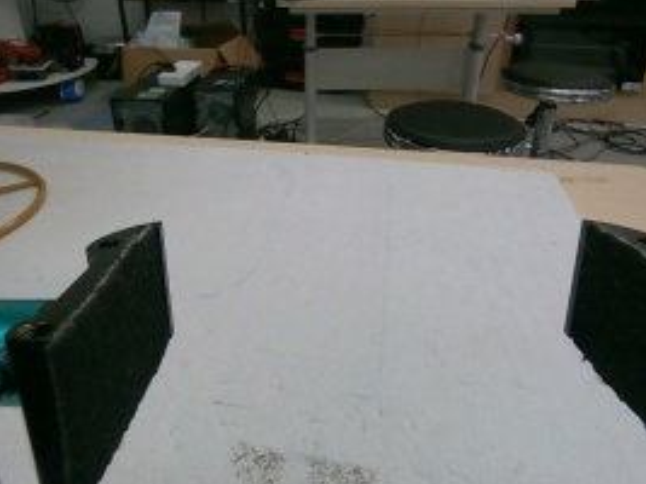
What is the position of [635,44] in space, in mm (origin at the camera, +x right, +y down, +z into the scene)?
(1447, -916, 2430)

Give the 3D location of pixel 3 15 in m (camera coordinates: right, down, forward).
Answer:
(-1.686, -1.194, 2.705)

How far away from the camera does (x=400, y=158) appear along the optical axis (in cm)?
47.3

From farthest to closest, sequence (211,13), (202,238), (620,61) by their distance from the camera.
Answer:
1. (211,13)
2. (620,61)
3. (202,238)

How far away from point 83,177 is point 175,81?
1.383 m

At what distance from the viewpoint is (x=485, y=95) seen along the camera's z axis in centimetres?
251.2

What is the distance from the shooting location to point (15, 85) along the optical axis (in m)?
2.519

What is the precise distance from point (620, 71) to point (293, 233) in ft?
8.905

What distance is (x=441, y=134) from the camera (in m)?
1.130

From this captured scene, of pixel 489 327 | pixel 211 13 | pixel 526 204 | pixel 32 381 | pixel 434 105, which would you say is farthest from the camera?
pixel 211 13

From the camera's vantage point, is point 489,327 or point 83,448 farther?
point 489,327

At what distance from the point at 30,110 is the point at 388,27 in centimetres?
183.7

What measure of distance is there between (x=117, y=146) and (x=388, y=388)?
33.4cm

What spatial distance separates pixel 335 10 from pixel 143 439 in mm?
1371

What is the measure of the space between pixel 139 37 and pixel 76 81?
460 mm

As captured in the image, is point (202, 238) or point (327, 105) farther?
point (327, 105)

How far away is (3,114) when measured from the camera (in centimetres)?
253.6

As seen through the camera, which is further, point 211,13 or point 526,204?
point 211,13

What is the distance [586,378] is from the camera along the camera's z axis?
0.224 metres

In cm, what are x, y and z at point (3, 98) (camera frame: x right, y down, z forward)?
(-172.5, -77.7, 278.0)

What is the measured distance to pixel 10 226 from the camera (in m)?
0.320

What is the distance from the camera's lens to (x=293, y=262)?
11.79 inches

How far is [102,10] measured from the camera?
123.16 inches
